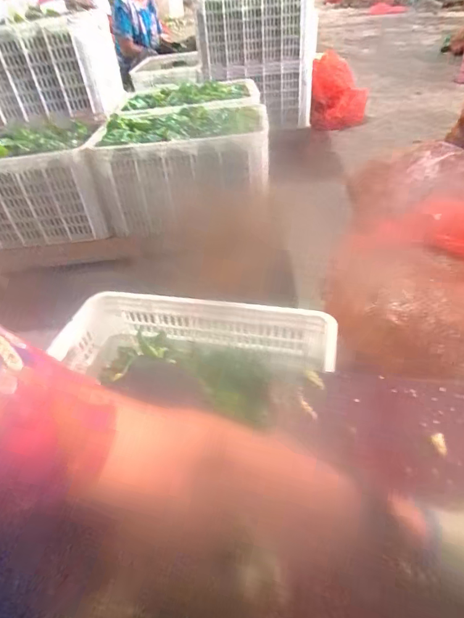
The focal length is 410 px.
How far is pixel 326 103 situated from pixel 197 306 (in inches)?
79.36

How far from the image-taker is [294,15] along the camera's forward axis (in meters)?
1.645

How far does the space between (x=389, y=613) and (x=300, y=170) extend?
1871mm

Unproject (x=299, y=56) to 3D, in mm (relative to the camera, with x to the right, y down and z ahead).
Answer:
(280, -1051, 1734)

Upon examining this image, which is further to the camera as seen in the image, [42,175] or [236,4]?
[236,4]

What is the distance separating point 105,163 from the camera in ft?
3.822

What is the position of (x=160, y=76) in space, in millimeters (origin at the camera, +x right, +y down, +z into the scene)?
(-337, -1094, 1939)

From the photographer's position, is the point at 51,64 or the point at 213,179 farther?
the point at 51,64

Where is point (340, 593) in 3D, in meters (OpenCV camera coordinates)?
(0.087, 0.230, 0.322)

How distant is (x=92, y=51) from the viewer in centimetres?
135.3

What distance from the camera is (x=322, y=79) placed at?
226.9 centimetres

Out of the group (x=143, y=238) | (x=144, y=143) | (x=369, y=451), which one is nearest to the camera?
(x=369, y=451)

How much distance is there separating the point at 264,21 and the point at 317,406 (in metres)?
1.713

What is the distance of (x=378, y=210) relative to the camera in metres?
1.456

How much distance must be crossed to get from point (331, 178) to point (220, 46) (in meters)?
0.731

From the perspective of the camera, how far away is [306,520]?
0.328 meters

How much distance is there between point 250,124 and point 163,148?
25.7cm

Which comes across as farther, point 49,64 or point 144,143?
point 49,64

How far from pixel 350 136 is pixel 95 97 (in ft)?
4.845

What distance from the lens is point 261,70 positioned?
5.757ft

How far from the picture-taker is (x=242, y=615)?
0.330 metres

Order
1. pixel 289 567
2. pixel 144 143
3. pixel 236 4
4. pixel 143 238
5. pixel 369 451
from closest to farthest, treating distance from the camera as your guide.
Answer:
pixel 289 567, pixel 369 451, pixel 144 143, pixel 143 238, pixel 236 4

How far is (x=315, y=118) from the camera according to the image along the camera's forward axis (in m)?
2.436
